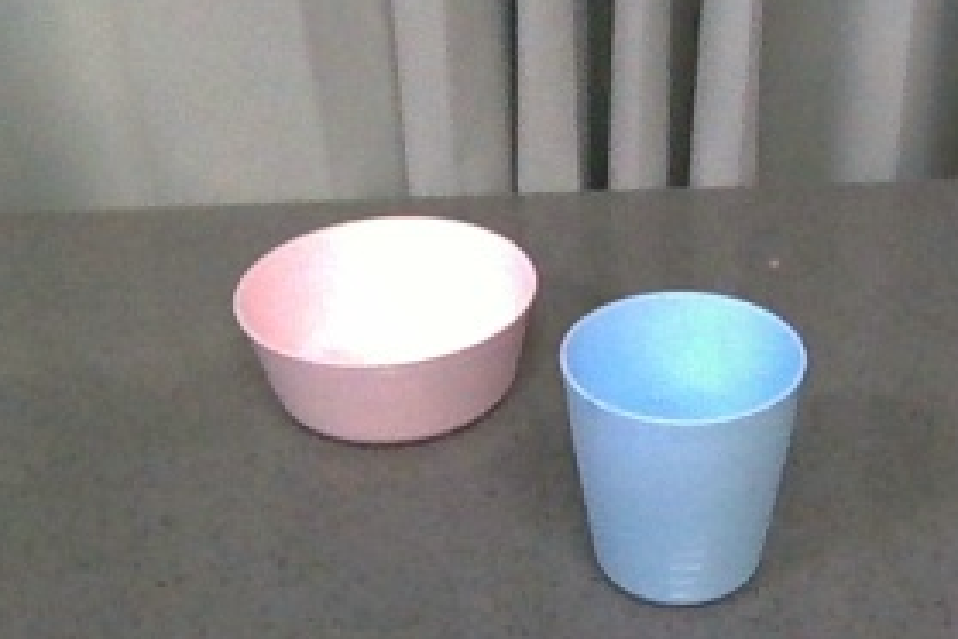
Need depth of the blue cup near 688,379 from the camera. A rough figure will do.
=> 47 cm.
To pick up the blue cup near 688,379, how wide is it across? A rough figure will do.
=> 6 cm.
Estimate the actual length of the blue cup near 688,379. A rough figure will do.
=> 10 cm.
